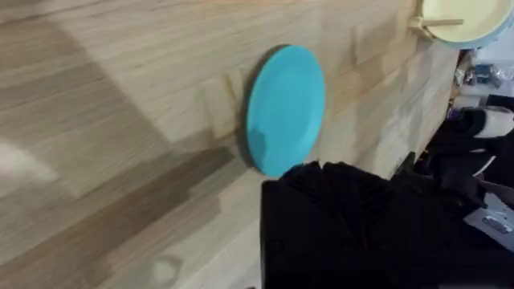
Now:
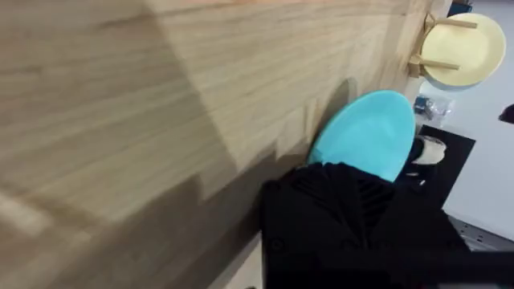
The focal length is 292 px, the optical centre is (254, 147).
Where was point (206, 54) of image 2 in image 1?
[77, 40]
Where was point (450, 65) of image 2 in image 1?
[452, 21]
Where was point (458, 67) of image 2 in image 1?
[462, 21]
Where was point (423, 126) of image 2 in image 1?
[490, 96]
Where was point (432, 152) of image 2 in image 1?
[498, 122]
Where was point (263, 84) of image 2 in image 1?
[154, 58]
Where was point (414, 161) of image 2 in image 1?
[477, 135]
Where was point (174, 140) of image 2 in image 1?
[68, 100]
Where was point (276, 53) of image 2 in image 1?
[160, 33]
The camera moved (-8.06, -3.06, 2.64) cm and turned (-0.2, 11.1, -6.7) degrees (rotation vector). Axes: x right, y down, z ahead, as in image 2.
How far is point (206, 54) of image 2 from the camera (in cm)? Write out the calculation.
In image 1: (77, 40)
Lens distortion: small
With the camera's turn undone = (77, 40) rotated by (0.2, -11.1, 6.7) degrees = (5, -4)
Parallax in x = 5 - 206 = -201 px
Pixels from centre = 5 - 254 = -249 px
Depth = (focal length × move right - pixels from centre × move ahead) / parallax = (292 × (-8.06) - (-249) × 2.64) / (-201) = (-2353.52 - (-657.36)) / (-201) = -1696.16 / (-201) = 8.4 cm
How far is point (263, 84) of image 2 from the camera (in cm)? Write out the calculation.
In image 1: (154, 58)
Lens distortion: small
With the camera's turn undone = (154, 58) rotated by (0.2, -11.1, 6.7) degrees = (98, 33)
Parallax in x = 98 - 263 = -165 px
Pixels from centre = 98 - 254 = -156 px
Depth = (focal length × move right - pixels from centre × move ahead) / parallax = (292 × (-8.06) - (-156) × 2.64) / (-165) = (-2353.52 - (-411.84)) / (-165) = -1941.68 / (-165) = 11.8 cm
